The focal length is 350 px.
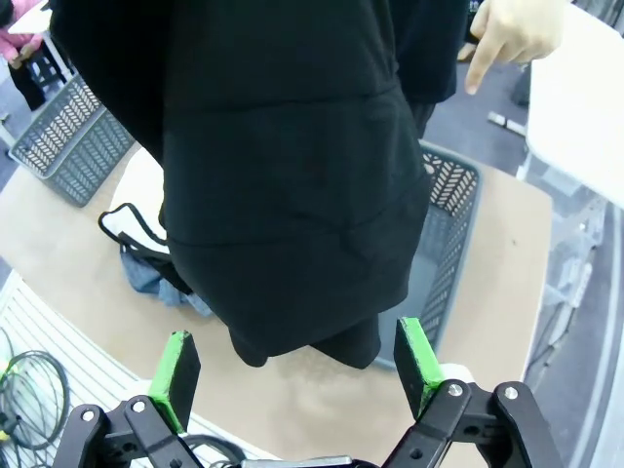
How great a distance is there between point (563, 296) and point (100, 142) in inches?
66.67

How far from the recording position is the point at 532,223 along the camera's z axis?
1.821 ft

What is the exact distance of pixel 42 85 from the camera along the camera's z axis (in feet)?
6.89

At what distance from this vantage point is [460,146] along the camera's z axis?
172.2 centimetres

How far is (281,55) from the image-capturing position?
0.10m

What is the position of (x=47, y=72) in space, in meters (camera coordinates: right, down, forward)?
(-2.254, -1.446, 2.153)

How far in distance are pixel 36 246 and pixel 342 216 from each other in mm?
735

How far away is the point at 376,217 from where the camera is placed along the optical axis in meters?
0.15

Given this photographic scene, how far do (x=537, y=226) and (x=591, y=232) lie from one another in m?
1.31

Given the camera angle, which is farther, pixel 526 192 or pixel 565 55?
pixel 565 55

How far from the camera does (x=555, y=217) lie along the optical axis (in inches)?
54.06

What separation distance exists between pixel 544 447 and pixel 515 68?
2717mm

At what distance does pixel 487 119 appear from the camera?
1804mm

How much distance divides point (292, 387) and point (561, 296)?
1.35m

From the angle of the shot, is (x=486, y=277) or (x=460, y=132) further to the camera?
(x=460, y=132)

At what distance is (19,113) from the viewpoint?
6.788 feet

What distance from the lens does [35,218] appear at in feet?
2.02

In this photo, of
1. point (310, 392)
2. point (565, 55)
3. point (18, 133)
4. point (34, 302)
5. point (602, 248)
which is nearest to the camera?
point (310, 392)

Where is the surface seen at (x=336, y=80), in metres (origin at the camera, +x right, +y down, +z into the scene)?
(0.008, -0.052, 0.105)

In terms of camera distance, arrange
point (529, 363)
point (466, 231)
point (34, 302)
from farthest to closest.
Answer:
point (529, 363), point (34, 302), point (466, 231)

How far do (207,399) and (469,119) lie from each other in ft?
6.36

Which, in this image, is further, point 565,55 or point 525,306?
point 565,55

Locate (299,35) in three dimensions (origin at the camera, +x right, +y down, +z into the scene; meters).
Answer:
(-0.004, -0.062, 0.094)
